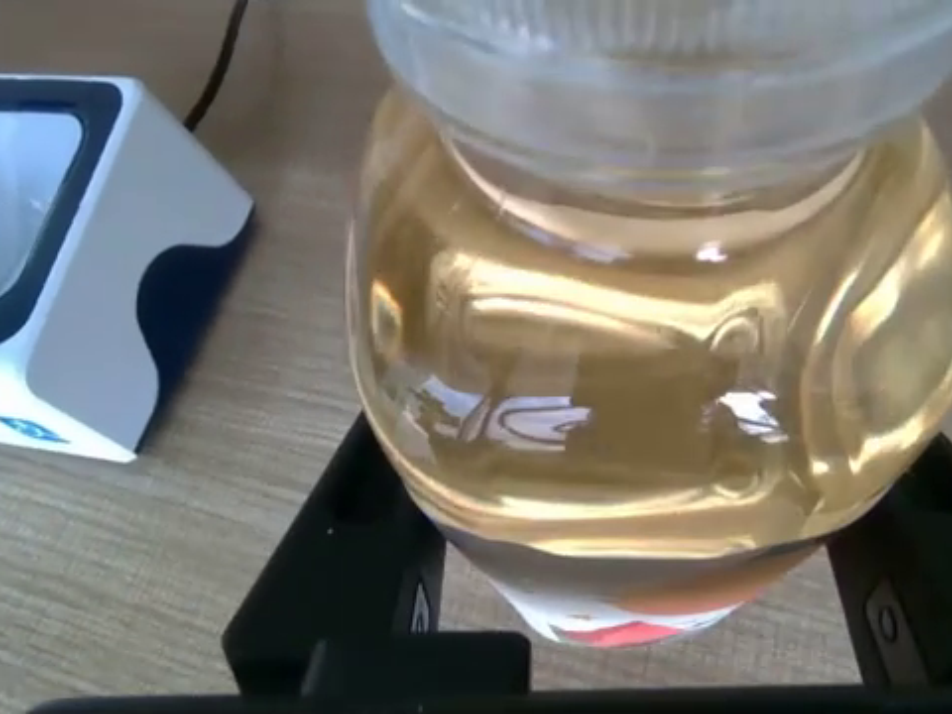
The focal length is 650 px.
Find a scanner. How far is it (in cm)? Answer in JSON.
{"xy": [50, 278], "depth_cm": 18.1}
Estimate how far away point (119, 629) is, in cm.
19.3
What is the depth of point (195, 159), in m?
0.222
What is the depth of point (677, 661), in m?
0.173
